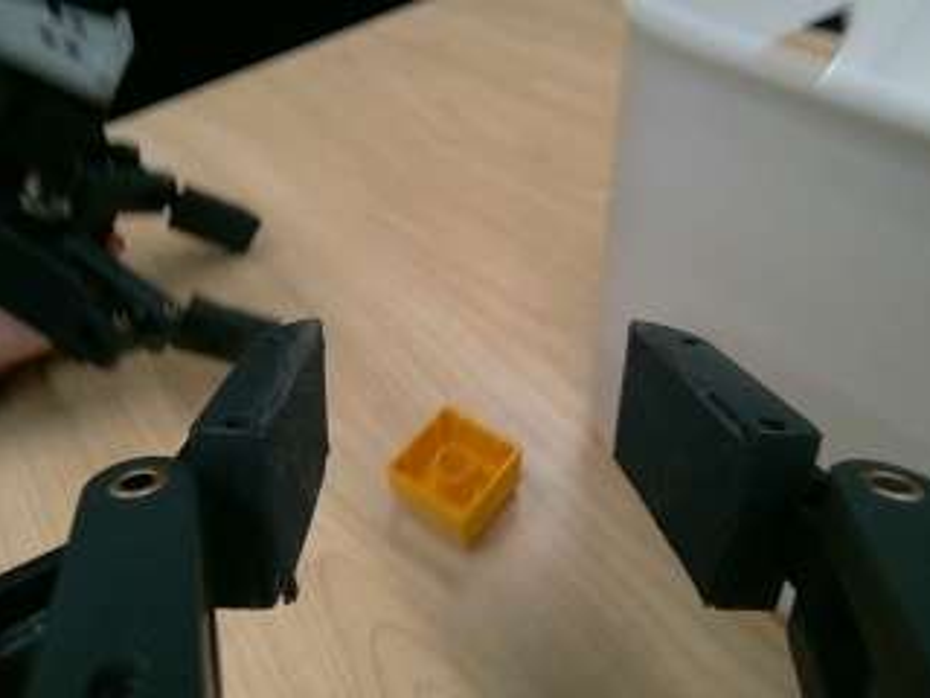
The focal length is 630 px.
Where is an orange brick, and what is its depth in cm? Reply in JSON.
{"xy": [457, 472], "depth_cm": 20.7}
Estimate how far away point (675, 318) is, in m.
0.146
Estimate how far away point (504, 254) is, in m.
0.301
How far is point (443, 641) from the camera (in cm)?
18.5
